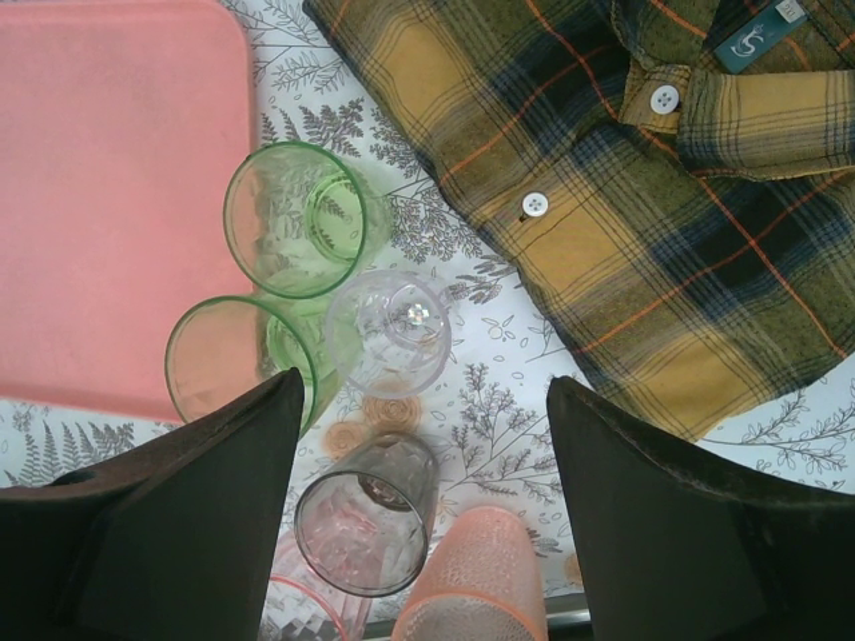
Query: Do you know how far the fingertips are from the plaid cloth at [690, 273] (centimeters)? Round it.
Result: 17
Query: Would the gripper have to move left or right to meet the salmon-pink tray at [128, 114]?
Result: left
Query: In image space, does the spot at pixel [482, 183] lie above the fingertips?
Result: yes
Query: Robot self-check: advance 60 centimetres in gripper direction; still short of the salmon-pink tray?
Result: no
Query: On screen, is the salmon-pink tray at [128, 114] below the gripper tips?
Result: no
